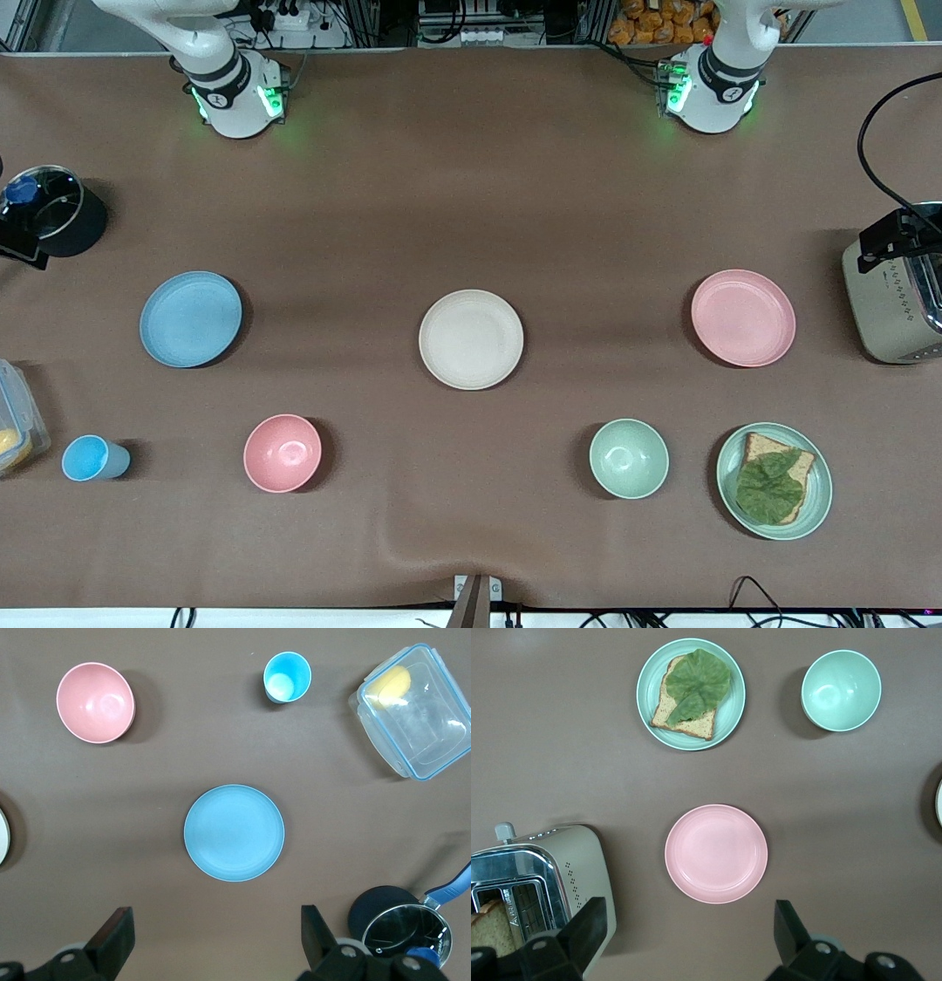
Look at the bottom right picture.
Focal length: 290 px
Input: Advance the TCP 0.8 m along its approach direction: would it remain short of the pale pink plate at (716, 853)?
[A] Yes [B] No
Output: B
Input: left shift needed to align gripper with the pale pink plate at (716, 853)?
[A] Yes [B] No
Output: B
